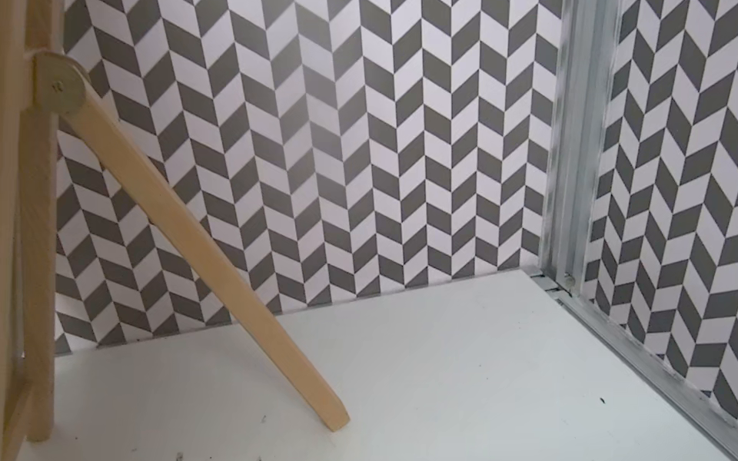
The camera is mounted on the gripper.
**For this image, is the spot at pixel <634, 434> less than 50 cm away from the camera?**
Yes.

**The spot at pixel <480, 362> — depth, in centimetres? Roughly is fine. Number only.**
40

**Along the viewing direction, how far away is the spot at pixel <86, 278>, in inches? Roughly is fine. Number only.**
17

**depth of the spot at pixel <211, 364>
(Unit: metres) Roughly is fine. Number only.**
0.41

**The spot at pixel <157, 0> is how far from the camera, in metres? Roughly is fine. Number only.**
0.39

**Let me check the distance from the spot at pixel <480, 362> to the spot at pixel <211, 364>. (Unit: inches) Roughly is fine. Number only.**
9

